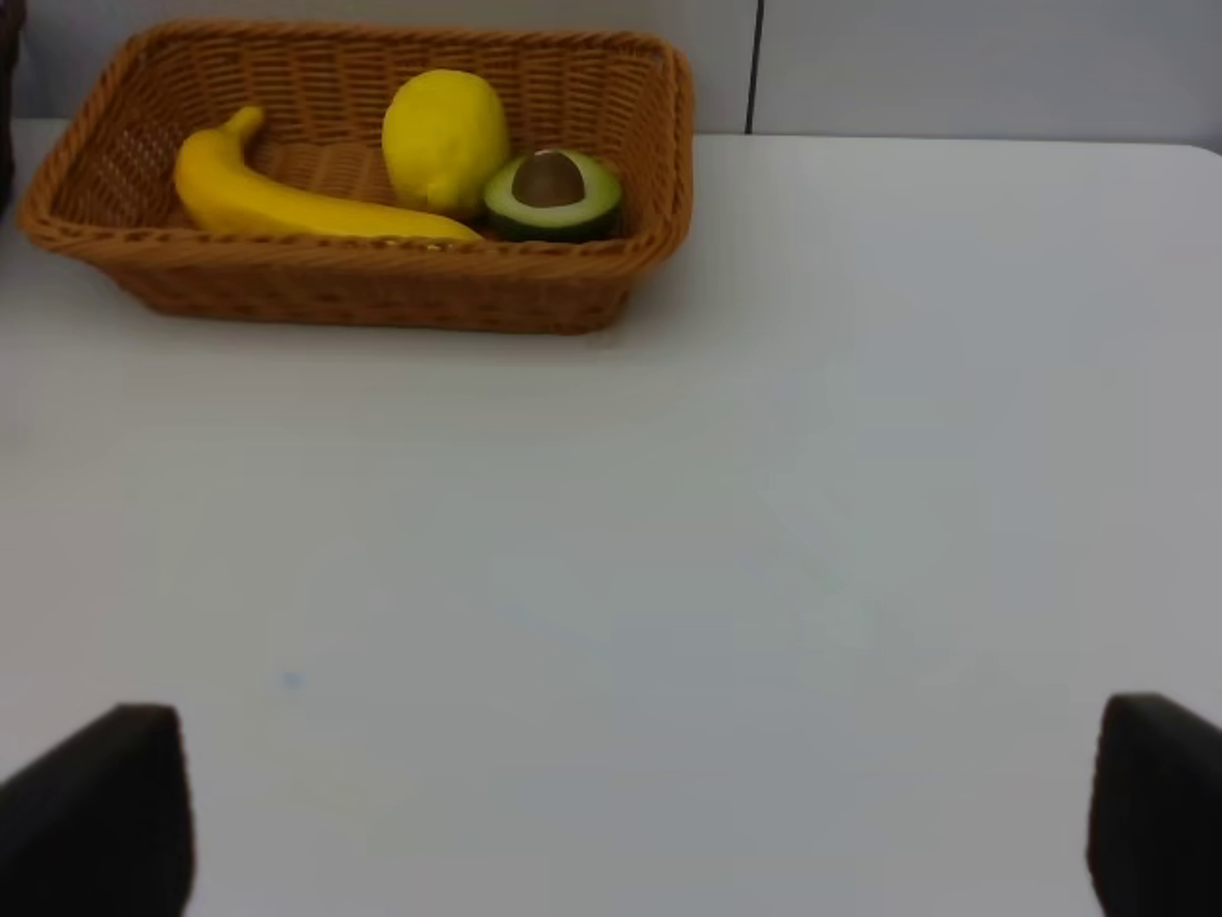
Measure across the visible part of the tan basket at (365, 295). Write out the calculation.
Real size ≈ 29.8 cm
Edges: (38, 167), (691, 186)
Apparent size = √((691 − 38)² + (186 − 167)²) = 653 px
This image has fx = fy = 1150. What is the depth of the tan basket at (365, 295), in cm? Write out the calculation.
Depth = focal length × real size / apparent size = 1150 × 29.8 / 653 = 52.5 cm
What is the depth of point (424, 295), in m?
0.519
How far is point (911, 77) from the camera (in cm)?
64.3
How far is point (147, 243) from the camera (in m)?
0.492
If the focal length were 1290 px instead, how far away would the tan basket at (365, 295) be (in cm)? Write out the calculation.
Depth = focal length × real size / apparent size = 1290 × 29.8 / 653 = 58.9 cm
